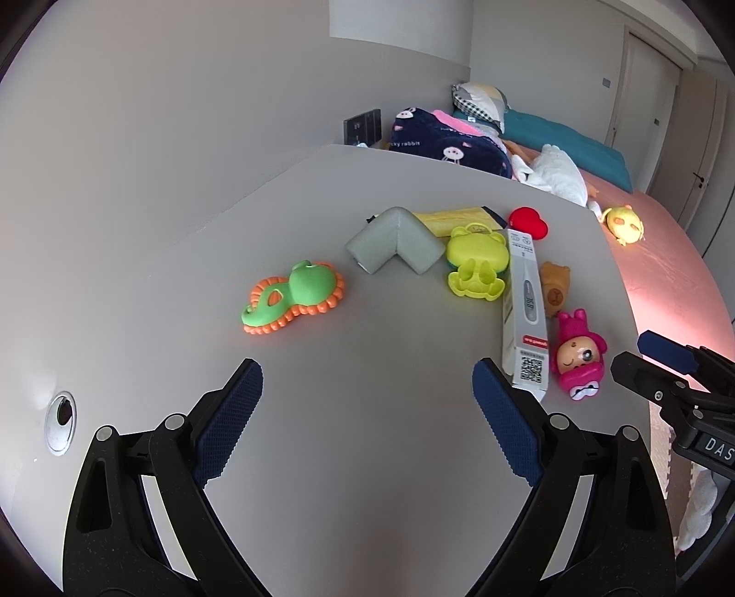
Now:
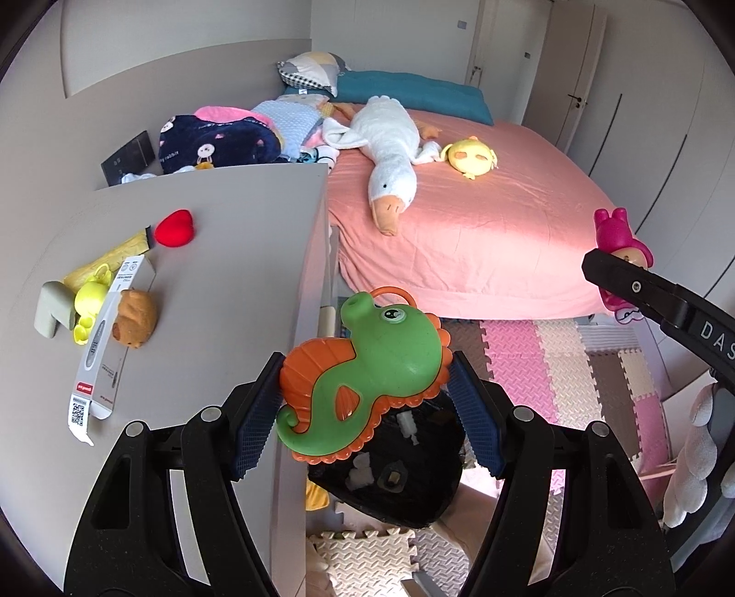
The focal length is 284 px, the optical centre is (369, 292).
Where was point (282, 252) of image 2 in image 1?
[610, 274]
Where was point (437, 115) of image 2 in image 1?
[588, 174]
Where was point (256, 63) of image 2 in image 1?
[441, 81]
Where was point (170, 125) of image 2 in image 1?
[410, 114]
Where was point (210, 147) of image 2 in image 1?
[459, 152]
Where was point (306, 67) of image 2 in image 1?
[478, 97]
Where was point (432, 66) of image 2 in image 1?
[577, 120]
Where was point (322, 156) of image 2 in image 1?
hidden
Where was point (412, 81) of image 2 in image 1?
[568, 134]
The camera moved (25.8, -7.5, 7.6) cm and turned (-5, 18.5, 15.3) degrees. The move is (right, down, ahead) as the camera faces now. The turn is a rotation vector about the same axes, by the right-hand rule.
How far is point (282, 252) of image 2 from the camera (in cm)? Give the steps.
In image 1: (610, 274)
Lens distortion: too large to triangulate
Depth by eye ≈ 24.6 cm
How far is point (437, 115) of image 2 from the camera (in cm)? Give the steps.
In image 1: (588, 174)
Lens distortion: too large to triangulate
Depth by eye ≈ 150.3 cm
